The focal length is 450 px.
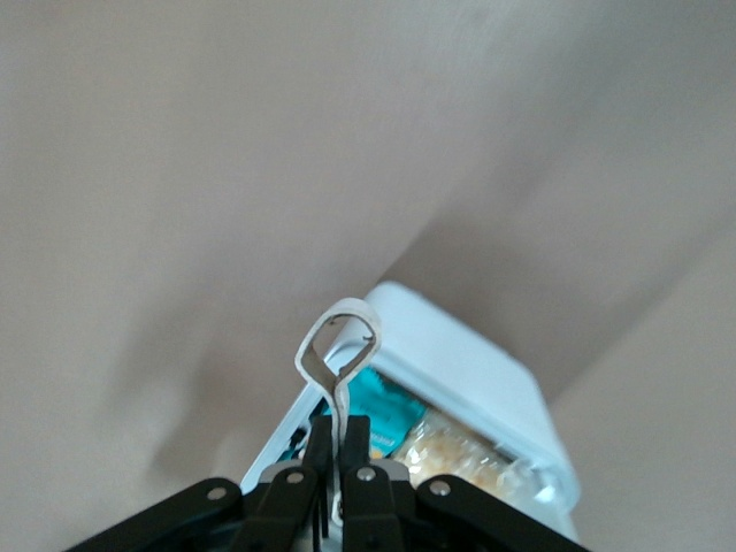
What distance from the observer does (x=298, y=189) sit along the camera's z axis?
315mm

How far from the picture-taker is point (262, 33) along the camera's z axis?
0.947 feet

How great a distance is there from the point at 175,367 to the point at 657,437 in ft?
1.271

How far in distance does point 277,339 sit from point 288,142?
152 mm

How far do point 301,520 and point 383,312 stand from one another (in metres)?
0.175

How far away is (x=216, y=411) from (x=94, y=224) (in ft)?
0.603

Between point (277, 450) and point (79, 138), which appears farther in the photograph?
point (79, 138)

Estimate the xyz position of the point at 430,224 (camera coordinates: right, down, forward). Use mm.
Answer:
(42, -37, 308)

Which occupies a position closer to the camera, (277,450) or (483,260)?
(277,450)

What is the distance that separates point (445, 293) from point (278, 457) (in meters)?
0.158

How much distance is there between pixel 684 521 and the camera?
347 millimetres

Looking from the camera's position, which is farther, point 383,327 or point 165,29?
point 165,29

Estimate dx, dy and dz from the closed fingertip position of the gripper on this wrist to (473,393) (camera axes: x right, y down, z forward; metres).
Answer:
(0.065, 0.001, 0.069)

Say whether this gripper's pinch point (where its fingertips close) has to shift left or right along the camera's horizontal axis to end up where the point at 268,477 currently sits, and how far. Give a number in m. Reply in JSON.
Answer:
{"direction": "left", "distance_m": 0.018}

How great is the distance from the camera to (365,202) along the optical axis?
311 millimetres

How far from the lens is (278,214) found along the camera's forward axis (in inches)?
12.71

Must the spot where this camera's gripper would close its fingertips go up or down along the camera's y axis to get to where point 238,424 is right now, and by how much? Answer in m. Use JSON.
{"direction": "down", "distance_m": 0.069}

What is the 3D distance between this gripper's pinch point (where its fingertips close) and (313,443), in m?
0.028

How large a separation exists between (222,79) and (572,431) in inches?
14.21

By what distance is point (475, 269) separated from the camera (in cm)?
31.2

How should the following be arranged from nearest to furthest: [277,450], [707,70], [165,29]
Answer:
[277,450] → [707,70] → [165,29]

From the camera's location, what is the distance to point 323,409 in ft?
0.750

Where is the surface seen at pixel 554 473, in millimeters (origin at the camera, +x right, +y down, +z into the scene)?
(93, 99, 223)

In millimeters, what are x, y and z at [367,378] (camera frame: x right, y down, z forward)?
(-2, 53, 233)

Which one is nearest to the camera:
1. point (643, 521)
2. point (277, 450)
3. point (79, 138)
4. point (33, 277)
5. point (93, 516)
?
point (277, 450)

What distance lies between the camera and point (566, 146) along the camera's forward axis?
0.917ft

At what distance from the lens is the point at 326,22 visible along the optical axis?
280 mm
